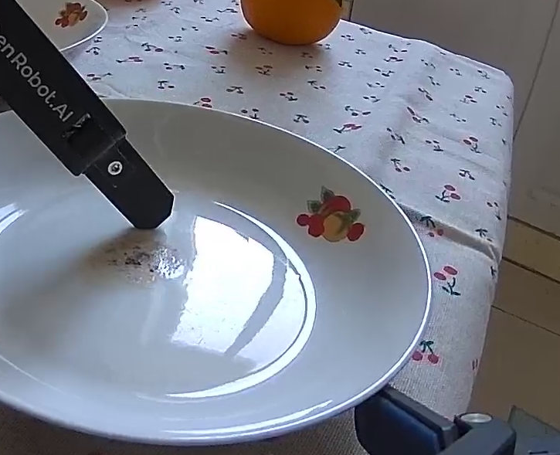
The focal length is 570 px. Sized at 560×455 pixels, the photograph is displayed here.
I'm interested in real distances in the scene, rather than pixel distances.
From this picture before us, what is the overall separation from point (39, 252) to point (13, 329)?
0.033 metres

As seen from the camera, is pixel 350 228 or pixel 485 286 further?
pixel 485 286

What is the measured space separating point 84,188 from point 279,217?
0.069 metres

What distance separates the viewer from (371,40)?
0.490 m

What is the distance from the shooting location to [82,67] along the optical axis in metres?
0.349

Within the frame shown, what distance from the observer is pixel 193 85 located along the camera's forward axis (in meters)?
0.353

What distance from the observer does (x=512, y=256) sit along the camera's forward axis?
1205 mm

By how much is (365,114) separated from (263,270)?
0.207 m

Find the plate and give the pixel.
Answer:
[155,318]

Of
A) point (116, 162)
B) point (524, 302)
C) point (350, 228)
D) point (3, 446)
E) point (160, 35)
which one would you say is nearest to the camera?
point (3, 446)

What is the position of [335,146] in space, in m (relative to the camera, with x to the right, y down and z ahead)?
(0.031, -0.044, 0.316)

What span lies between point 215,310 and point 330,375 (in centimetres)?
4.1

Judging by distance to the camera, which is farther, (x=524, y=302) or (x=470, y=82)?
(x=524, y=302)

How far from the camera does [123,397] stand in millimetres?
139

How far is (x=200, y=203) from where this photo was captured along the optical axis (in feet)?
0.662

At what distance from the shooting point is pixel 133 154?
0.560 feet

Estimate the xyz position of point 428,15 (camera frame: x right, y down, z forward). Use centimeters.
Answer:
(29.5, -39.9, 102.7)

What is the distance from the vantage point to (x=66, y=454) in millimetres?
145
